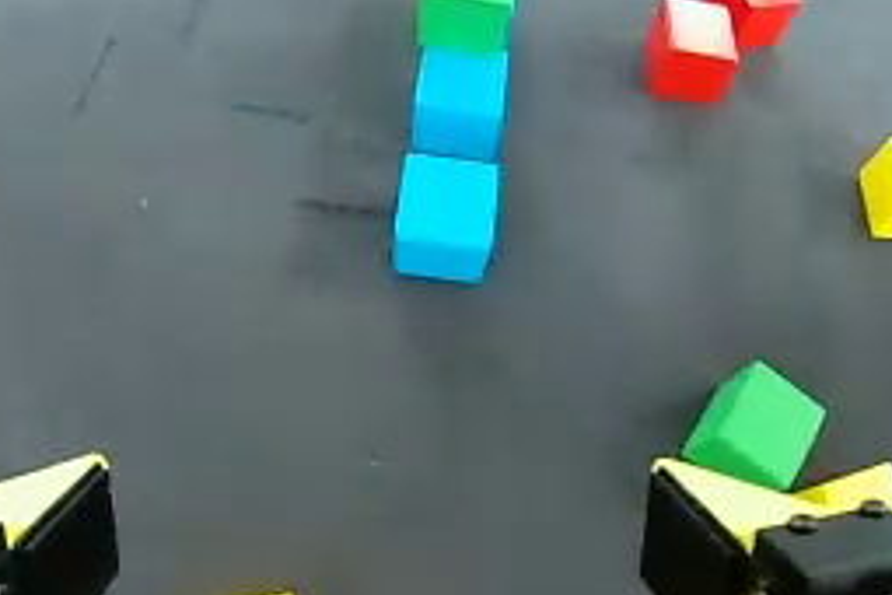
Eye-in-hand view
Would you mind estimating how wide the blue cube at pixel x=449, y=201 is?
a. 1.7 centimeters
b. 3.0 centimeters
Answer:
b
